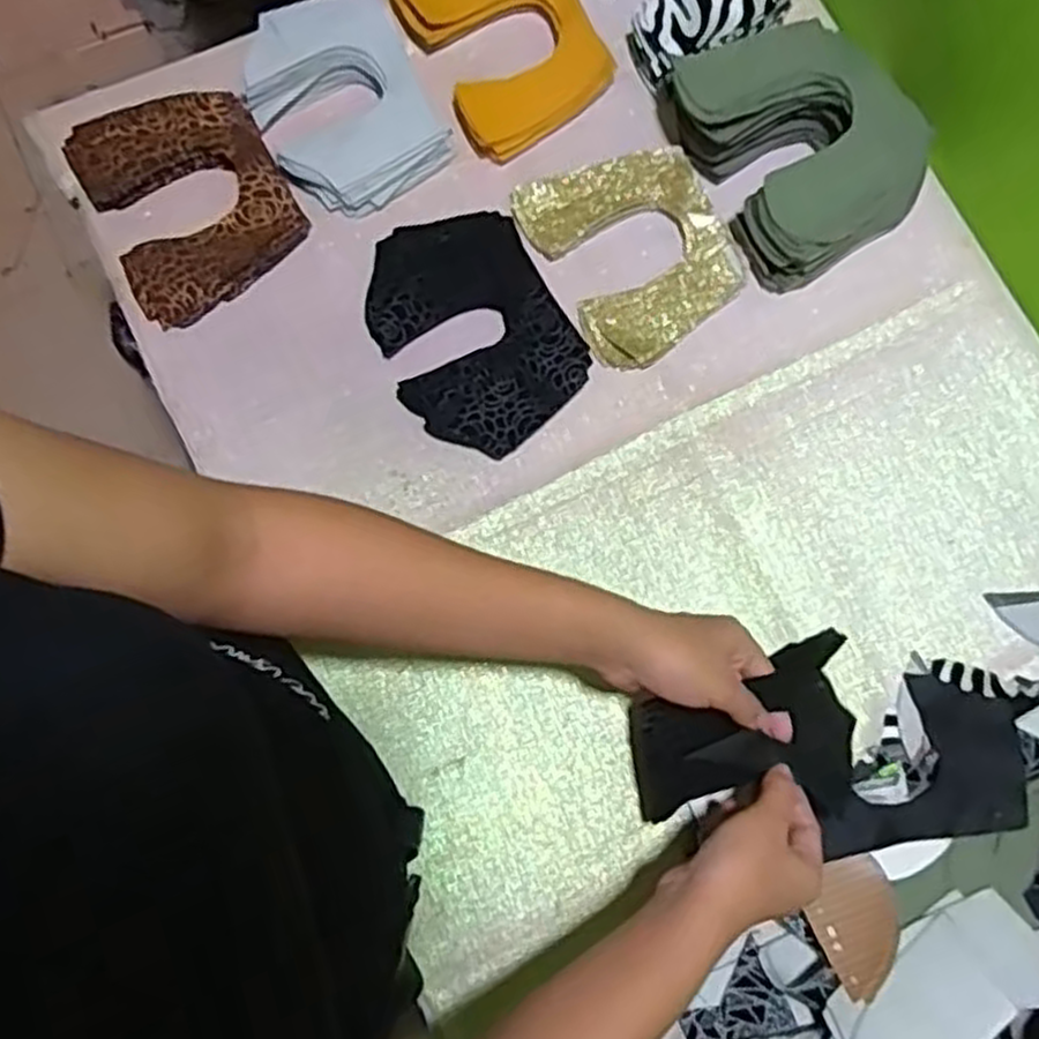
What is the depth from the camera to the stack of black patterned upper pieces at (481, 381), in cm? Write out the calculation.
Edge pixels: (395, 228), (524, 442)
Actual span across the view ≈ 17.8 cm
Span in pixels = √((524 - 395)² + (442 - 228)²) = 250 px
Focal length ≈ 870 px
Depth = focal length · actual span / span in pixels = 870 · 17.8 / 250 = 61.9 cm
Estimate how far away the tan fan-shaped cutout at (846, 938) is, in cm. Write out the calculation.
Edge pixels: (826, 864), (884, 981)
Actual span across the view ≈ 7.8 cm
Span in pixels = √((884 - 826)² + (981 - 864)²) = 131 px
Depth = focal length · actual span / span in pixels = 870 · 7.8 / 131 = 51.8 cm
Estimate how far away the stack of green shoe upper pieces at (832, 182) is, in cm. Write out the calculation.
Edge pixels: (682, 58), (810, 283)
Actual span across the view ≈ 19.0 cm
Span in pixels = √((810 - 682)² + (283 - 58)²) = 259 px
Depth = focal length · actual span / span in pixels = 870 · 19.0 / 259 = 63.8 cm
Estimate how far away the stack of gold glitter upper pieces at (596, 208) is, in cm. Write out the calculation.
Edge pixels: (545, 177), (654, 362)
Actual span across the view ≈ 15.9 cm
Span in pixels = √((654 - 545)² + (362 - 177)²) = 215 px
Depth = focal length · actual span / span in pixels = 870 · 15.9 / 215 = 64.3 cm
